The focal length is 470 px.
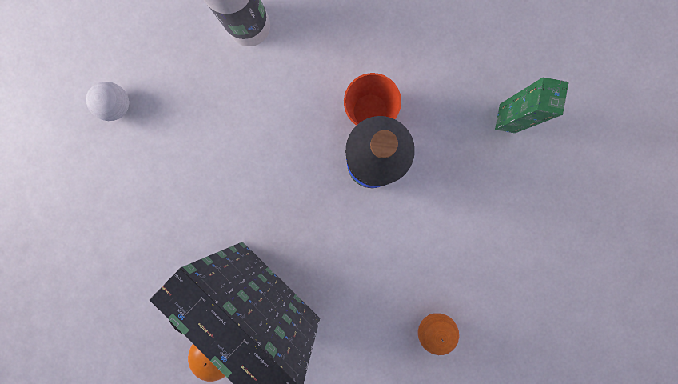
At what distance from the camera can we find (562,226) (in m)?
0.820

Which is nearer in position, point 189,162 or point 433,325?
point 433,325

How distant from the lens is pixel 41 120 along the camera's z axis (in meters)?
0.846

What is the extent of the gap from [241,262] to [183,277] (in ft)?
0.671

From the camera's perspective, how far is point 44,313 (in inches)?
33.16

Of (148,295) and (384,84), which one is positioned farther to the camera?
(148,295)

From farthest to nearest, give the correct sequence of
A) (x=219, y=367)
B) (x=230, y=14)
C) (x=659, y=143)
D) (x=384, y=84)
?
(x=659, y=143) > (x=384, y=84) > (x=230, y=14) > (x=219, y=367)

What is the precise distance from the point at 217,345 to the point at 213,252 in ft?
1.073

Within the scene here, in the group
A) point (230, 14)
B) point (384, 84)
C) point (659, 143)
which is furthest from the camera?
point (659, 143)

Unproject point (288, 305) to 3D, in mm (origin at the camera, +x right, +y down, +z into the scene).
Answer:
(-80, 178, 740)

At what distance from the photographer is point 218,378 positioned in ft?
2.545

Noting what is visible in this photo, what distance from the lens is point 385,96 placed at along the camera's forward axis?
2.631ft

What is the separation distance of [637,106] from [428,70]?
36.9cm

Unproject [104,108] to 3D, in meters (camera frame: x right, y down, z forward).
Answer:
(-0.390, -0.139, 0.781)

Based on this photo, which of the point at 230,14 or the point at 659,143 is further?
the point at 659,143

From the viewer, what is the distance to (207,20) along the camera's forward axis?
84.0cm

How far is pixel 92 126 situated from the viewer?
0.843 meters

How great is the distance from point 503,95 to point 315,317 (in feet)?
1.662

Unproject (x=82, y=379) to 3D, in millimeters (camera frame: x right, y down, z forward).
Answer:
(-458, 335, 839)

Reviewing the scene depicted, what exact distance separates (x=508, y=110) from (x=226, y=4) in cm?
46.4

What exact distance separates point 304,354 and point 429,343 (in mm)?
246

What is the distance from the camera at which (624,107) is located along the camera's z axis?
81.9 cm

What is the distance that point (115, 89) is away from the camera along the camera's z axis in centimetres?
79.0
